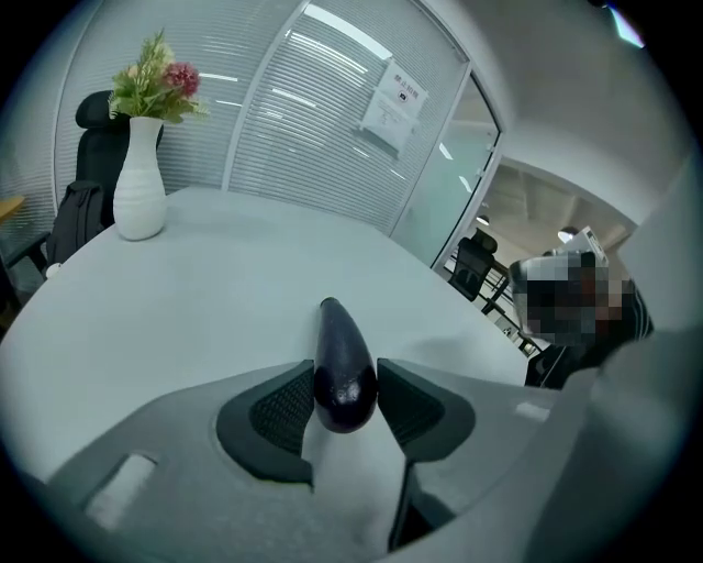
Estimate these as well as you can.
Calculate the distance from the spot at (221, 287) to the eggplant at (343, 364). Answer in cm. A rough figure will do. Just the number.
20
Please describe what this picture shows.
A fisheye view shows a gripper holding a dark purple eggplant over a white table with a white vase of flowers, in an office with chairs, glass partitions and blinds, and a person with a blurred face at the right.
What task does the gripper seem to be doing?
It seems to be picking up or placing a dark purple eggplant at a white table.
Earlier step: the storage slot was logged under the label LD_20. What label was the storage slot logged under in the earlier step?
The storage slot was logged under the label LD_20.
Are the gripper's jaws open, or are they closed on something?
The gripper is closed on an object held between its two jaws.
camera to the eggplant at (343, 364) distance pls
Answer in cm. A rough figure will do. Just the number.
10
